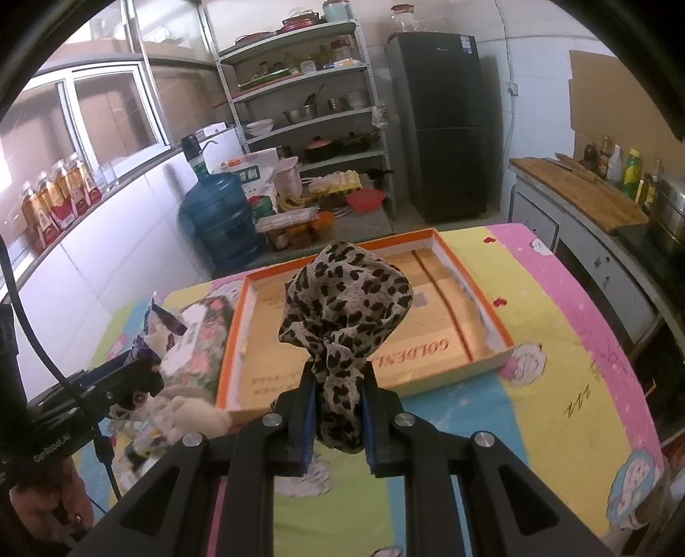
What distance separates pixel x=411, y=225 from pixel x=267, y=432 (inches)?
Somewhere around 81.5 in.
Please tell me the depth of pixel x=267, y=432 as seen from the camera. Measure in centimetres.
I'd say 7.1 cm.
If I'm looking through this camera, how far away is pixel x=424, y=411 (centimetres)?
I'd say 21.8 cm.
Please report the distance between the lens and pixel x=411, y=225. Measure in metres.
1.956 m, roughly.
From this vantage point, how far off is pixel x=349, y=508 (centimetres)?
17.0 cm or so.
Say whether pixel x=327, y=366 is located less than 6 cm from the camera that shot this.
Nope.
